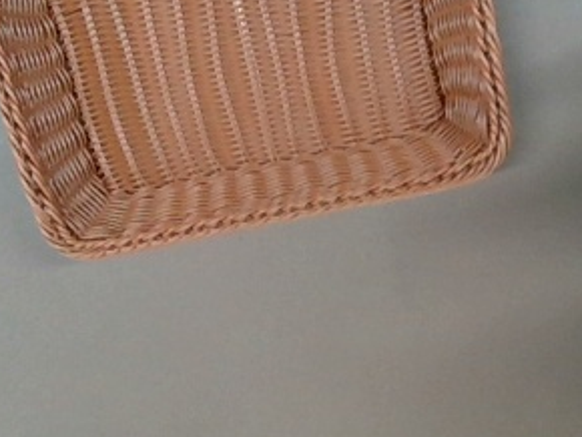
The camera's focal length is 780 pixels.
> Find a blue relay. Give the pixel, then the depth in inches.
I'd need a view that shows the blue relay, and this one doesn't.
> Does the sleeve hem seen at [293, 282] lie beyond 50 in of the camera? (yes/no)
I don't see any sleeve hem in this image.
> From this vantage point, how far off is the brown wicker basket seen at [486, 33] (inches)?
20.7 in
